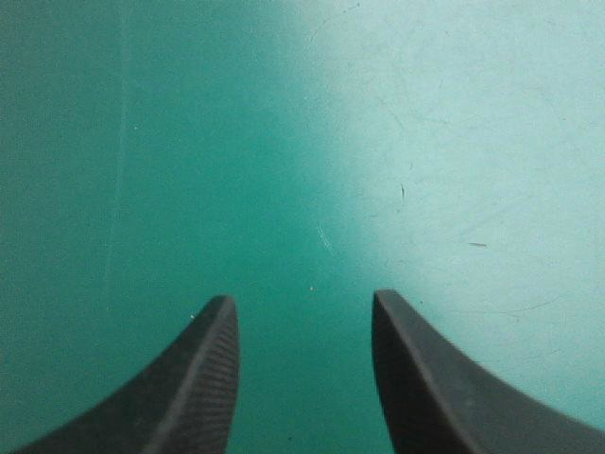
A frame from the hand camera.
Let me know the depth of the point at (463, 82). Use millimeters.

283 millimeters

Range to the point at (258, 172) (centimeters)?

29.7 centimeters

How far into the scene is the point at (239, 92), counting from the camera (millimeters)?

309 millimeters

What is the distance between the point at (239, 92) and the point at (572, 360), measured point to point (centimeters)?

24.7 centimeters

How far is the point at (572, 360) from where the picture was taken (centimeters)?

24.5 centimeters

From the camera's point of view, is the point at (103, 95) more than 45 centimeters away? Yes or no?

no

